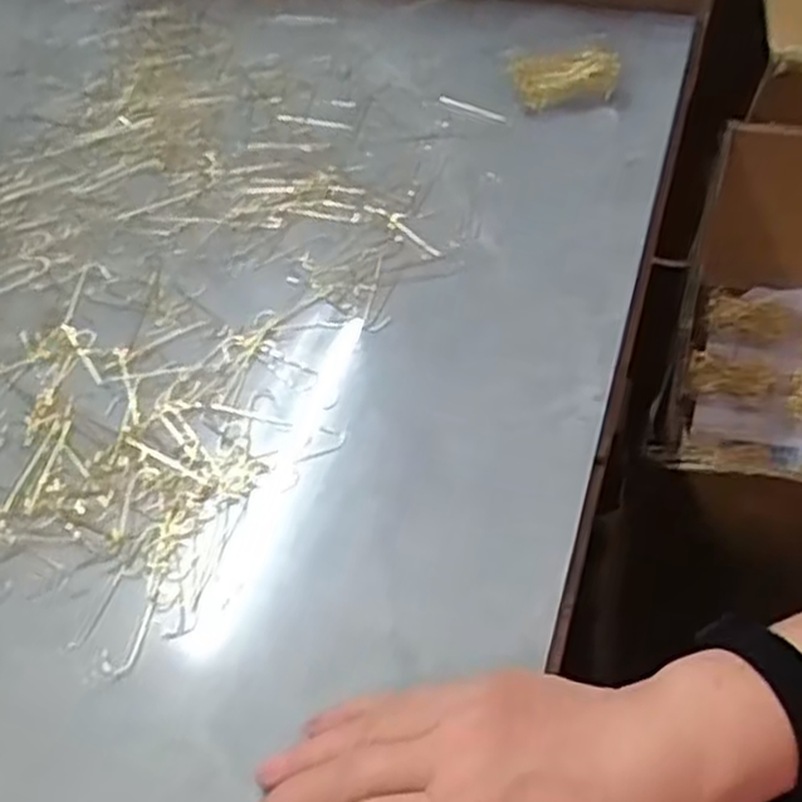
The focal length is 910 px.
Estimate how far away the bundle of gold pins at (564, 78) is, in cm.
61.5
